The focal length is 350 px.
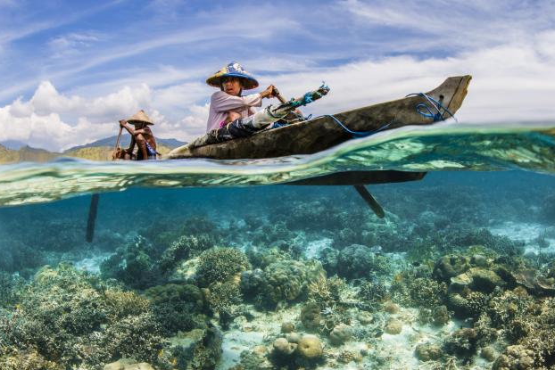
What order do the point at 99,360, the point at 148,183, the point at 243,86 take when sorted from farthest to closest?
the point at 148,183
the point at 99,360
the point at 243,86

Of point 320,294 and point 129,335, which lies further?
point 320,294

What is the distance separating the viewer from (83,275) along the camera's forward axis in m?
14.2

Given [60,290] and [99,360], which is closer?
[99,360]

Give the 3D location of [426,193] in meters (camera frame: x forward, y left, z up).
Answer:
(29.91, -12.52, -0.73)

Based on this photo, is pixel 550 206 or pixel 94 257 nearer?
pixel 94 257

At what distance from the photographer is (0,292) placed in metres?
13.4

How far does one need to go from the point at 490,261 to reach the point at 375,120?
882 centimetres

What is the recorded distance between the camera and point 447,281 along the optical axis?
11.3m

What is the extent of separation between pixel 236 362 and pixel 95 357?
10.7ft

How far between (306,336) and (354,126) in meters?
5.48

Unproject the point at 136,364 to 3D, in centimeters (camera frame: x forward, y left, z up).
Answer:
(766, 309, -391)

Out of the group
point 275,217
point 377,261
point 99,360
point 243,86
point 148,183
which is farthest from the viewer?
point 275,217

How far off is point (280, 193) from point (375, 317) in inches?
927

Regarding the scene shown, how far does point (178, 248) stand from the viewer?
15473 millimetres

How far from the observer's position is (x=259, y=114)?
217 inches

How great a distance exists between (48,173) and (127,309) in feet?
13.5

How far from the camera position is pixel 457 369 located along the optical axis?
25.8 feet

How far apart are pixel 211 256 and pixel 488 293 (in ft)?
28.9

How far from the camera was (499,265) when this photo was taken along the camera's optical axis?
1092cm

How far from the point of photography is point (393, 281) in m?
12.0

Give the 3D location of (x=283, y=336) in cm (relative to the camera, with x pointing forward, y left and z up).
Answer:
(908, -14, -388)

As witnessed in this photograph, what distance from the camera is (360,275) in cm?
1309
